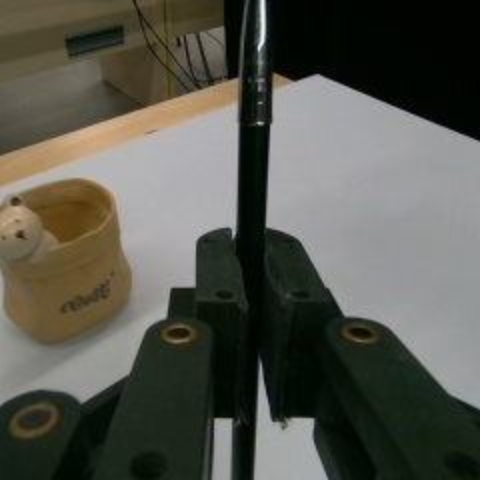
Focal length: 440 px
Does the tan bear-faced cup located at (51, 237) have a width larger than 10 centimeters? No
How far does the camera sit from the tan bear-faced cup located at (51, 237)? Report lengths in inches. 9.4
